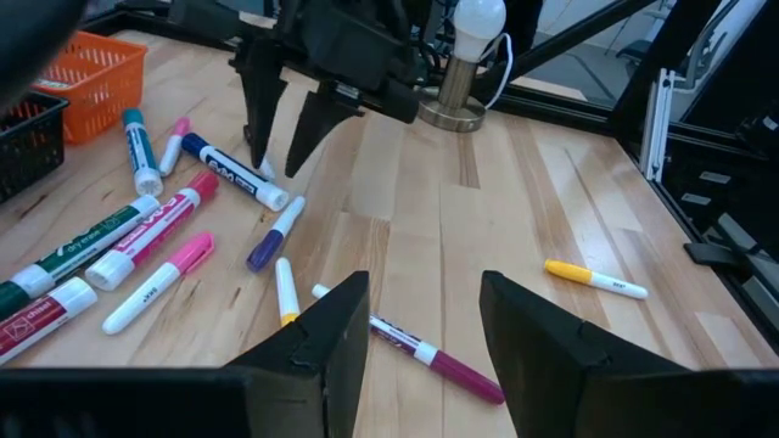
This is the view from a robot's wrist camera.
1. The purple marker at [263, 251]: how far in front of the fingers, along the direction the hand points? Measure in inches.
roughly 6.1 in
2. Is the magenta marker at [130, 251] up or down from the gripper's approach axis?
down
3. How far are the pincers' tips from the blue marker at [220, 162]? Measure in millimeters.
roughly 282 mm
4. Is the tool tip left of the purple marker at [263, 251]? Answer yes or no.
no
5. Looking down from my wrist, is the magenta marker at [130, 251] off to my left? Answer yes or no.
yes
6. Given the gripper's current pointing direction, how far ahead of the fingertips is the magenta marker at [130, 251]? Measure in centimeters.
roughly 12.8 cm
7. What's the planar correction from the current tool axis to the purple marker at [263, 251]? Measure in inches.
left 4.0 in; down 2.3 in
